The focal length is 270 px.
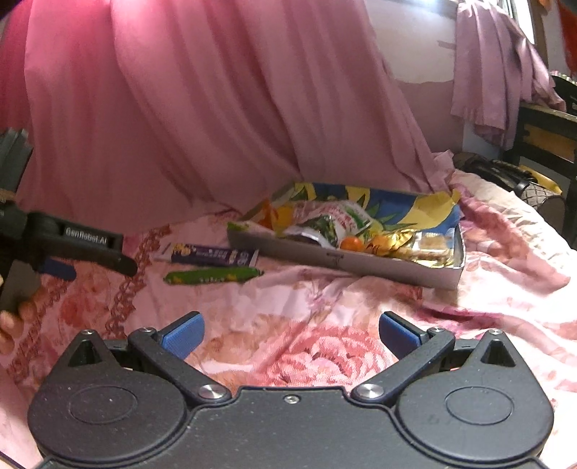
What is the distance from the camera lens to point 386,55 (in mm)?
539

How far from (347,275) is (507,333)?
0.234 metres

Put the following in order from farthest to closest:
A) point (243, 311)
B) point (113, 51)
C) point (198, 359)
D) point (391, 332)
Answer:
point (113, 51) → point (243, 311) → point (198, 359) → point (391, 332)

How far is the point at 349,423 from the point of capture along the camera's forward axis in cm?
4.6

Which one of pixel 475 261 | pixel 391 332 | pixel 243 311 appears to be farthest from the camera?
pixel 475 261

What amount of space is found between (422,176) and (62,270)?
0.671 metres

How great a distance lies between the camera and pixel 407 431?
4.1 centimetres

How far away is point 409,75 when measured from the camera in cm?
56.9

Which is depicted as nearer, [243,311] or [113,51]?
[243,311]

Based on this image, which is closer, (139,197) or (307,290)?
(307,290)

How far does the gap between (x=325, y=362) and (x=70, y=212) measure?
63.7 centimetres

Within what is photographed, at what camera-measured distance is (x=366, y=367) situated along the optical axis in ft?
0.802

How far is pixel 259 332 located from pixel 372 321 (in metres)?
0.127

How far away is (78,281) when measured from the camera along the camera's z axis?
1.153 ft

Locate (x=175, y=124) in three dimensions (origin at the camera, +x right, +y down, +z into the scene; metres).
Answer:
(-0.237, -0.252, 0.470)

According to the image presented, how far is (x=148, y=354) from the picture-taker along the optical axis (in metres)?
0.069

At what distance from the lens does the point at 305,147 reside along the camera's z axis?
0.586 meters

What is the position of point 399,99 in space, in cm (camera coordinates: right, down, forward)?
(23.3, -32.0, 48.3)

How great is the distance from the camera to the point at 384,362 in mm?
245

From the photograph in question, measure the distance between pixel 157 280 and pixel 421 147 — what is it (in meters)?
0.586

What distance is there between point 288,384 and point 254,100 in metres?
0.551

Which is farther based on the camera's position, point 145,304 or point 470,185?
point 470,185

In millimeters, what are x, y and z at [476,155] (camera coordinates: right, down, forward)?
(537, -271, 615)
